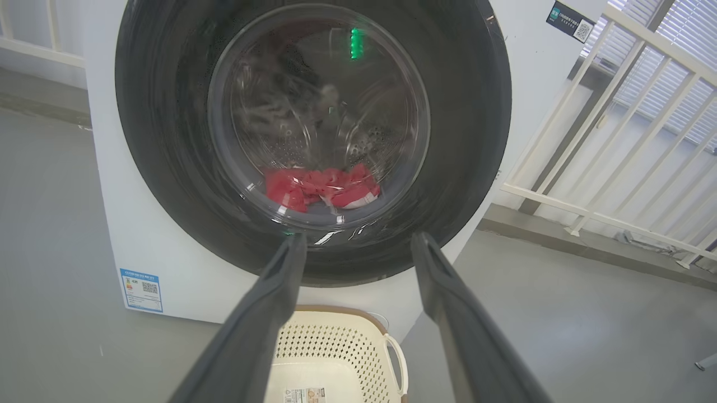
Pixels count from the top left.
Operator: I'm trying to tell which is farther from the camera, pixel (488, 66) or pixel (554, 119).
Robot: pixel (554, 119)
Operator: I'm trying to tell which is farther from the camera, pixel (614, 282) or pixel (512, 148).
Robot: pixel (614, 282)
Operator: I'm trying to tell which is farther from the camera, pixel (486, 27) or pixel (641, 196).
Robot: pixel (641, 196)
Operator: What's the depth to pixel (146, 230)? No need to be exact. Say it as you would aloud.
Robot: forty-three centimetres
